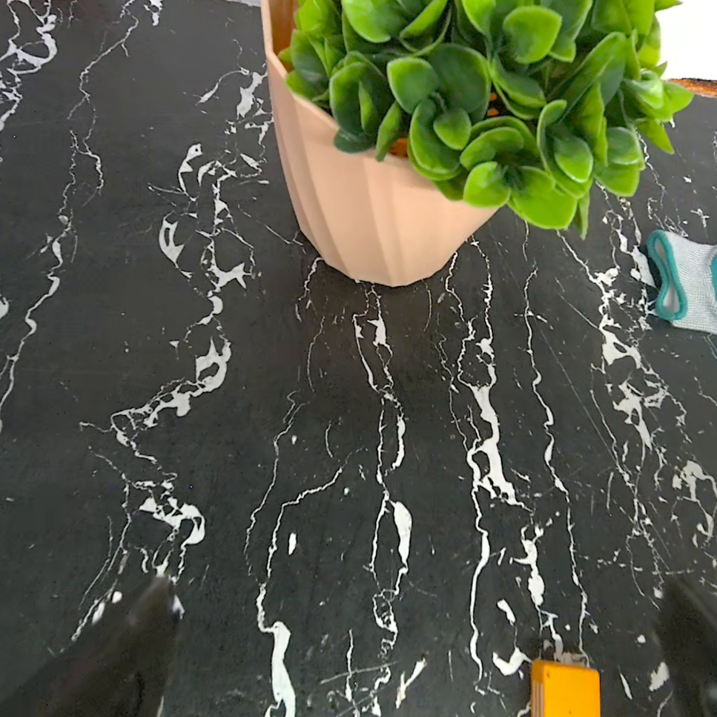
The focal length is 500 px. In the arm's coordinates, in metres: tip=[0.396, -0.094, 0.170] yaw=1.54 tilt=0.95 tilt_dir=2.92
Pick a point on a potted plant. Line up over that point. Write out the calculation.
Potted plant: at (462, 30)
Going straight down, the gripper lands at: (337, 595)
Gap right in the picture ≈ 0.009 m
Gap up in the picture ≈ 0.148 m
Picture right, in the arm's axes = (cos(yaw), sin(yaw)) = (cos(1.54), sin(1.54)) = (0.031, 1.000)
Picture up, in the arm's axes = (-sin(yaw), cos(yaw)) = (-1.000, 0.031)
Move = gap right × picture right + gap up × picture up = 0.009 × (0.031, 1.000) + 0.148 × (-1.000, 0.031) = (-0.148, 0.014) m
Goal = tip + move = (0.396, -0.094) + (-0.148, 0.014) = (0.248, -0.080) m
Distance to move = √((-0.148)² + 0.014²) = 0.149 m
Lined up already (within 0.02 m)? 0.149 ≥ 0.02, so no
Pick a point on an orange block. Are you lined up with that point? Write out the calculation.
Orange block: at (566, 713)
Going straight down, the gripper lands at: (337, 595)
Gap right in the picture ≈ 0.104 m
Gap up in the picture ≈ -0.046 m
Picture right, in the arm's axes = (cos(yaw), sin(yaw)) = (cos(1.54), sin(1.54)) = (0.031, 1.000)
Picture up, in the arm's axes = (-sin(yaw), cos(yaw)) = (-1.000, 0.031)
Move = gap right × picture right + gap up × picture up = 0.104 × (0.031, 1.000) + (-0.046) × (-1.000, 0.031) = (0.049, 0.103) m
Goal = tip + move = (0.396, -0.094) + (0.049, 0.103) = (0.445, 0.009) m
Distance to move = √(0.049² + 0.103²) = 0.114 m
Lined up (within 0.02 m)? 0.114 ≥ 0.02, so no
